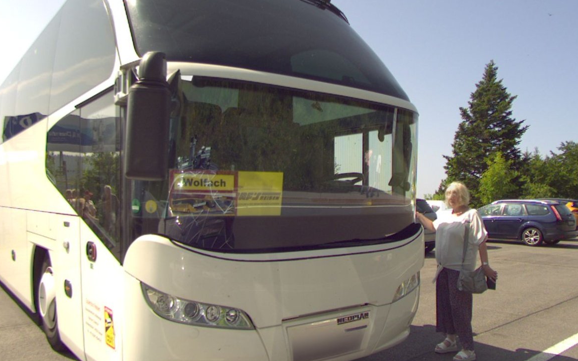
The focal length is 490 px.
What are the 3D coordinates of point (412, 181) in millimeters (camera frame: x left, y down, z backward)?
(-1074, 10, -4388)

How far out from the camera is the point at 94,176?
3.88 m

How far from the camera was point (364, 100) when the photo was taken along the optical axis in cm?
346

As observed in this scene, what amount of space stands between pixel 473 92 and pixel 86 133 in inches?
1507

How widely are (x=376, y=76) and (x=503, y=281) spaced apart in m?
7.15

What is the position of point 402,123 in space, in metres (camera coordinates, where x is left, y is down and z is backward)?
(-0.99, -0.49, -4.45)

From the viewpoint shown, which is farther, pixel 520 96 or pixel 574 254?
pixel 520 96

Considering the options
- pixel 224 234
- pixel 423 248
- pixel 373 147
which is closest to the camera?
pixel 224 234

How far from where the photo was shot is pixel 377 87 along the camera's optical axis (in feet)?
11.9

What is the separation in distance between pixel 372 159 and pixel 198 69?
2.41 meters

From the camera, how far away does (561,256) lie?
13.5 m

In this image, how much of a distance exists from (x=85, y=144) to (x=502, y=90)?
122 ft

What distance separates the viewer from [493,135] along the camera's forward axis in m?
37.0

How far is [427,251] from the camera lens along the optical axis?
13.2 ft

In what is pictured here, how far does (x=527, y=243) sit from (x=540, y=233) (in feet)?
1.79

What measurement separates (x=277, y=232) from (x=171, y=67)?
4.01 ft

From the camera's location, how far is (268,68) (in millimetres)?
3046

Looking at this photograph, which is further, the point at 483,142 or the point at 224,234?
the point at 483,142

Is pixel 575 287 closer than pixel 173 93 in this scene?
No

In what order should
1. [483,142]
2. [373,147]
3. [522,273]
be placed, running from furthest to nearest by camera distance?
1. [483,142]
2. [522,273]
3. [373,147]

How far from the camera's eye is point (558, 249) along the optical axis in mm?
15530

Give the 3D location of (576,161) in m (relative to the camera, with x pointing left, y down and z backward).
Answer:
(-33.07, -2.01, -59.40)

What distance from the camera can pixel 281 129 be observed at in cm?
504
